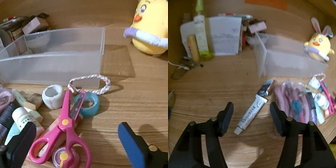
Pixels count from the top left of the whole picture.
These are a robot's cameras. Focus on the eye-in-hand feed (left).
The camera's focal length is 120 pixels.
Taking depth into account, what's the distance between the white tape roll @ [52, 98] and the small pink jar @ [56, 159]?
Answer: 3.7 in
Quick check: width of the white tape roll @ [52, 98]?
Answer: 1.4 in
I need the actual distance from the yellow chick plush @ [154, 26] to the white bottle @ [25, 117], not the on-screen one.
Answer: 12.7 in
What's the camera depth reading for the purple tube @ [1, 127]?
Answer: 6.2 in
